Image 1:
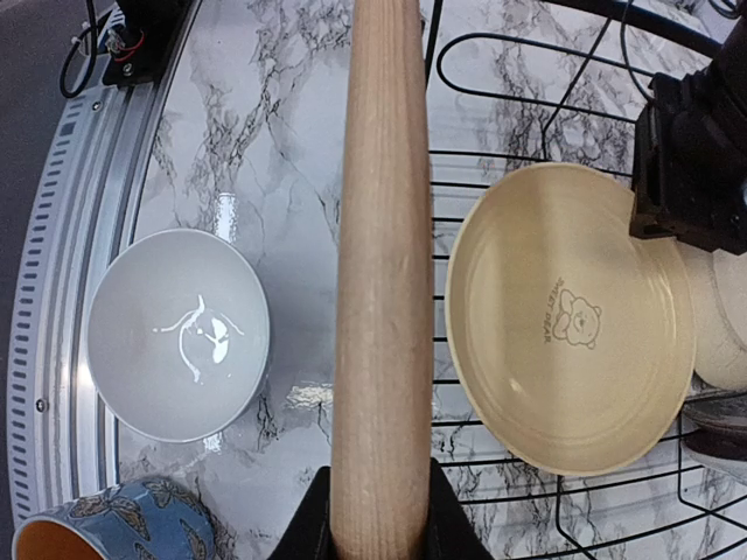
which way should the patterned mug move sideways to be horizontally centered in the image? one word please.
right
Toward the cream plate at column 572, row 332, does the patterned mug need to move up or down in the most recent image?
up
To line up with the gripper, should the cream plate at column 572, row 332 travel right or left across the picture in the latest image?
left
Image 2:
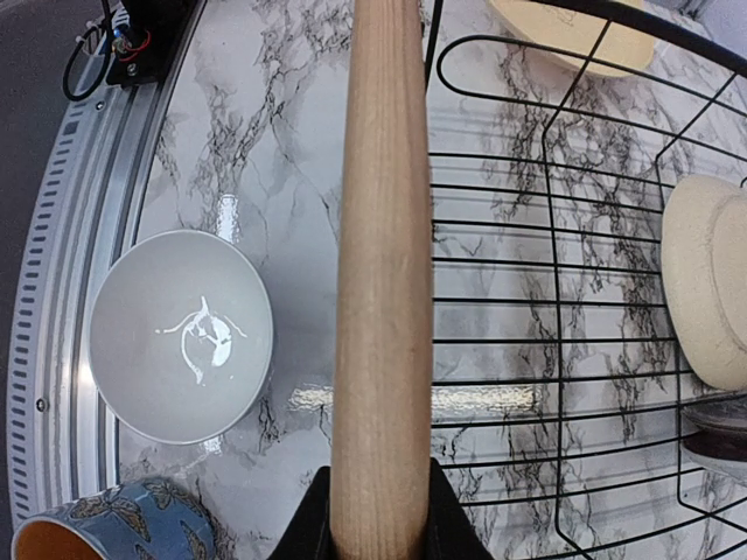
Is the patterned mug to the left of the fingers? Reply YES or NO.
YES.
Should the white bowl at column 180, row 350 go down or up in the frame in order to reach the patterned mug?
down
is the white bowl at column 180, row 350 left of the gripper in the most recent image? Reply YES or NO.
YES.
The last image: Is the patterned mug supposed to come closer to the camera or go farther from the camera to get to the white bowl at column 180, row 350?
farther
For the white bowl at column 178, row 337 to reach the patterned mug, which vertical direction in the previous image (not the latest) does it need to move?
down
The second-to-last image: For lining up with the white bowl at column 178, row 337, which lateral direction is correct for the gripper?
left
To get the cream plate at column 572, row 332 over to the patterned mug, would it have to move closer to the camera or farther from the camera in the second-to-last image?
closer
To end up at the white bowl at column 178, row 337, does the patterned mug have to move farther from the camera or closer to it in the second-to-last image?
farther
